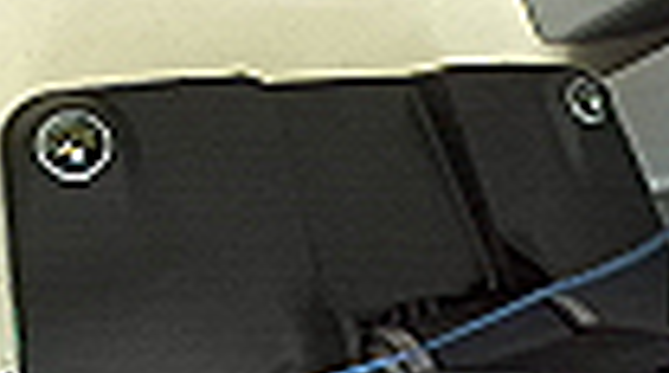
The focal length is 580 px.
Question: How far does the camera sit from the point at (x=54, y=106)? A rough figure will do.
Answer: roughly 44 centimeters

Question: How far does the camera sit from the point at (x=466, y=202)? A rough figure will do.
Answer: roughly 59 centimeters

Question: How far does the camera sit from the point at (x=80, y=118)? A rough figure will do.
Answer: roughly 45 centimeters

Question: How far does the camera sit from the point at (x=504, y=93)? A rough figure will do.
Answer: roughly 63 centimeters

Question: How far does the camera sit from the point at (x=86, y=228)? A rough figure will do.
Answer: roughly 44 centimeters

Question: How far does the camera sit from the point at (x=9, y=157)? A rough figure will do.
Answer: roughly 43 centimeters

